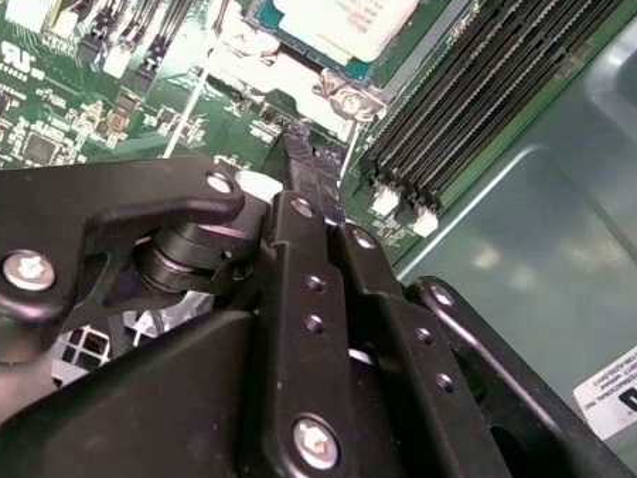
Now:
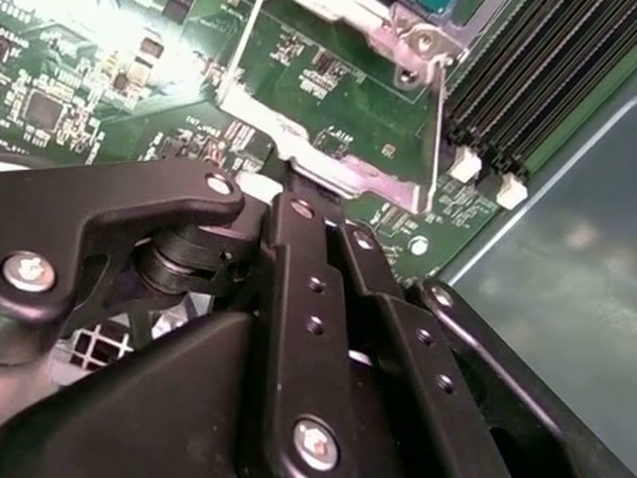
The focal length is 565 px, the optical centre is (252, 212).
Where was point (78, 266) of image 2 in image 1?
on the gripper
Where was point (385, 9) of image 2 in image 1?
[316, 75]
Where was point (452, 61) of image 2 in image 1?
[374, 115]
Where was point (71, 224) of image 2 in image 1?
on the gripper
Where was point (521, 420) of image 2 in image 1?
on the gripper
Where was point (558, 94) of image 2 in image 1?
[466, 142]
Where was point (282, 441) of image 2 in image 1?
on the gripper
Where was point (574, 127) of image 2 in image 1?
[481, 169]
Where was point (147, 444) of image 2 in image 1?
on the gripper
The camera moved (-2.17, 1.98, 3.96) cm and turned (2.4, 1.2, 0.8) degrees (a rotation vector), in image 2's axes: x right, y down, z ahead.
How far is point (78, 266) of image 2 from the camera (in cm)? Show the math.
Same point in image 1: it moves with the camera, so can't triangulate
Depth ≈ 7.7 cm
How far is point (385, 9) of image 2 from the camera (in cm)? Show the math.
Same point in image 1: (316, 75)
Lens distortion: small
Without the rotation = (316, 75) rotated by (-2.4, -1.2, -0.8) degrees = (302, 99)
Disparity in y = 99 - 9 = 90 px
Pixels from centre = 99 - 212 = -113 px
Depth = (focal length × move down - pixels from centre × move ahead) / disparity = (565 × 1.98 - (-113) × 3.96) / 90 = (1118.7 - (-447.48)) / 90 = 1566.18 / 90 = 17.4 cm
